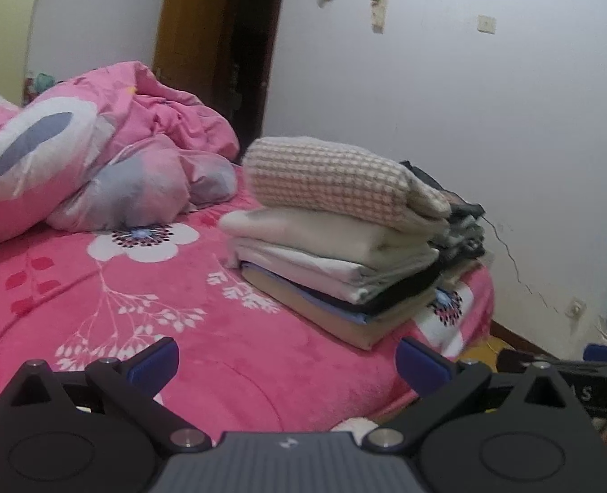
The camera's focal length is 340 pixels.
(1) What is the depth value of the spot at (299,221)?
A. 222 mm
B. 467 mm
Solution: B
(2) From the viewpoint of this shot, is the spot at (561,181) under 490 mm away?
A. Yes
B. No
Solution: B
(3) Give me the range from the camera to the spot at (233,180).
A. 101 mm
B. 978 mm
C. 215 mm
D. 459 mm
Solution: B
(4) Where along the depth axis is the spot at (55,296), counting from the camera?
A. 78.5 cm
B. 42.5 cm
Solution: B
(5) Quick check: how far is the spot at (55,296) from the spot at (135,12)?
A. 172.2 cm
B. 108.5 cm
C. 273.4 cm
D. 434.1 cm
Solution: C
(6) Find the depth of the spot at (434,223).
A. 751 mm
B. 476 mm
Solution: B
